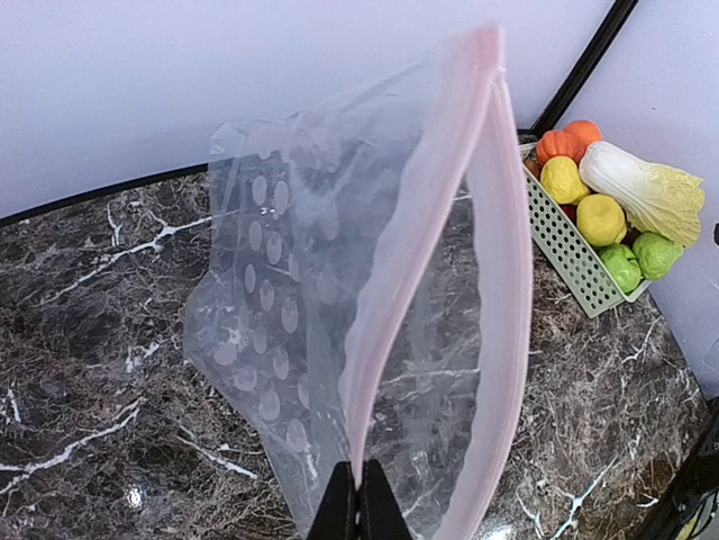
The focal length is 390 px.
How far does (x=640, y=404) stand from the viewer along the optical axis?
45.1 cm

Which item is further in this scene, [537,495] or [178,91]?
[178,91]

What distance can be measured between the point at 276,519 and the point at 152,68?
48.8 centimetres

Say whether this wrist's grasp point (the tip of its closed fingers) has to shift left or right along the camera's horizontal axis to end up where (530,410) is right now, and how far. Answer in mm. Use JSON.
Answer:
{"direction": "right", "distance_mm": 218}

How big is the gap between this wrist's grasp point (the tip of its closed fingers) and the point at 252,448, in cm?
28.0

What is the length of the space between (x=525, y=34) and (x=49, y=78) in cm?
70.4

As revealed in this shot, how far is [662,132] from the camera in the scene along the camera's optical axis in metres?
0.539

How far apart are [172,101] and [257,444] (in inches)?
15.81

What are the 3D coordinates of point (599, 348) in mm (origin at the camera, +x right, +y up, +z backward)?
(374, -114, -487)

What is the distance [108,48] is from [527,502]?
2.234 feet

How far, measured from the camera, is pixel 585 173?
46.5cm

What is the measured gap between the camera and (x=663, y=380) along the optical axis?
1.593 feet

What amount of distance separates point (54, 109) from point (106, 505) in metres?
0.426

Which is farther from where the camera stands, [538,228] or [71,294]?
[538,228]

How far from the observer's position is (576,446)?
0.398m

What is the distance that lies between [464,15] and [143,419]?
654mm

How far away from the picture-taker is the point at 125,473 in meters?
0.285

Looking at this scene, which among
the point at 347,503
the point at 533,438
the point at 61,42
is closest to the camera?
the point at 347,503

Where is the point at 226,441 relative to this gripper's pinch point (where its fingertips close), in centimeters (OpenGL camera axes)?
(-11.9, -10.6, -23.6)

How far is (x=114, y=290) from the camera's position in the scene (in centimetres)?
37.4

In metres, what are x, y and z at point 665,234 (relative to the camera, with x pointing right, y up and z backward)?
(0.449, 0.053, -0.419)

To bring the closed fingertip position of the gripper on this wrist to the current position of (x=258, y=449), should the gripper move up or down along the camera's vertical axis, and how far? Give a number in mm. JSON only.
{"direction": "down", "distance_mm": 114}

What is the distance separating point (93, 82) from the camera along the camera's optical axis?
33.2 cm

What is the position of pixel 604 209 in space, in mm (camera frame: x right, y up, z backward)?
(349, 84, -443)

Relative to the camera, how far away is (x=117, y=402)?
1.042 ft

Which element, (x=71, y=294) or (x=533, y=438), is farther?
(x=533, y=438)

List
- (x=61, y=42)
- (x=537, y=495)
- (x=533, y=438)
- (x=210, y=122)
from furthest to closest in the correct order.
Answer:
(x=210, y=122), (x=533, y=438), (x=537, y=495), (x=61, y=42)
